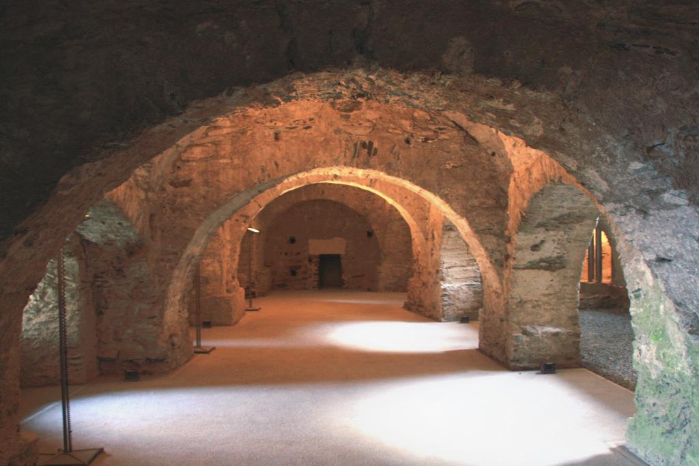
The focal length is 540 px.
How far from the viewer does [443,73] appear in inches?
85.4

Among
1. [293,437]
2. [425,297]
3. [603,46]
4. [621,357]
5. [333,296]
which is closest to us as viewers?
[603,46]

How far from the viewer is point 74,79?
6.61 feet

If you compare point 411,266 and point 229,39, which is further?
point 411,266

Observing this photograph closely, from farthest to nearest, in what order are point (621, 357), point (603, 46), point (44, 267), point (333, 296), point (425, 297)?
1. point (333, 296)
2. point (425, 297)
3. point (621, 357)
4. point (44, 267)
5. point (603, 46)

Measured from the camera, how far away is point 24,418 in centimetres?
438

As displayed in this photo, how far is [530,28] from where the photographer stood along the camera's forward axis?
2.09 metres

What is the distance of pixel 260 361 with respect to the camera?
20.9ft

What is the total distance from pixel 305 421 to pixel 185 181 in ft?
9.42

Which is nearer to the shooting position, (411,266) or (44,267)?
(44,267)

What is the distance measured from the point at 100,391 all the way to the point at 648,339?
471cm

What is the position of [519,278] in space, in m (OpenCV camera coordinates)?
(1.79, 0.48, 5.70)

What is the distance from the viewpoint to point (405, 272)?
563 inches

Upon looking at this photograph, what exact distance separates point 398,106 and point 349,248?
32.1ft

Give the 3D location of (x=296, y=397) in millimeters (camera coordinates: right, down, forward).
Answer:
(-482, 1498, 4945)

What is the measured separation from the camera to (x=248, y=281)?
12.6 meters

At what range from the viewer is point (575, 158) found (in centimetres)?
245

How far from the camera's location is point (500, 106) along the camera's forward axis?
2.40 meters

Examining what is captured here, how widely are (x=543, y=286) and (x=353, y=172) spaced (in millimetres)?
2494

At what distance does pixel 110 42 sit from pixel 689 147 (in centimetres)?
221

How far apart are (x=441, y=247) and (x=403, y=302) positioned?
3370mm

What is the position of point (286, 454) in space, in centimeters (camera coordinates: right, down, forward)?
(-43, 149, 366)

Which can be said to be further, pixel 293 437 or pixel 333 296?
pixel 333 296
